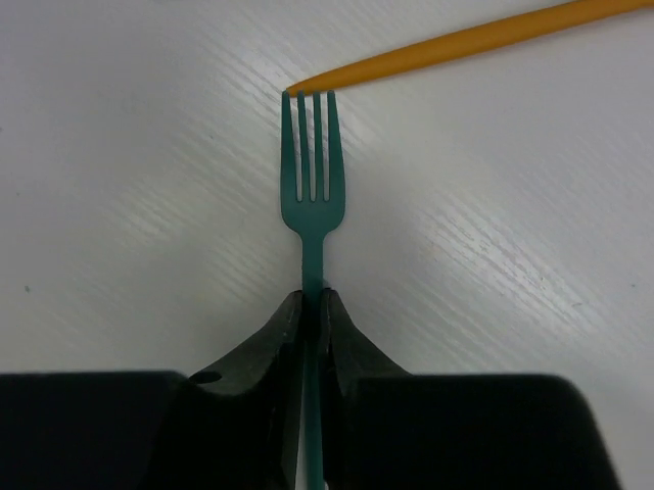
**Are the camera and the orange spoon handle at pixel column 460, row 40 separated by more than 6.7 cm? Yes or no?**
yes

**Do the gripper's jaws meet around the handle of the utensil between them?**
Yes, they do.

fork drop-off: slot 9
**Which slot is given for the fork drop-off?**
The fork drop-off is slot 9.

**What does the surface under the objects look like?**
It is a plain, pale grey surface with a faint sheen.

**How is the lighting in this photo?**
The lighting is rather dim, with the gripper looking almost black.

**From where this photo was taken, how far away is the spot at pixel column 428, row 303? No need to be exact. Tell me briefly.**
About 15 cm from the camera.

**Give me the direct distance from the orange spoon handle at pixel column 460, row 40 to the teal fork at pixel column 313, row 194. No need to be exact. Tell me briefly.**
roughly 7 cm

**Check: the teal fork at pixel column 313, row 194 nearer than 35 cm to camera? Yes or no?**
yes

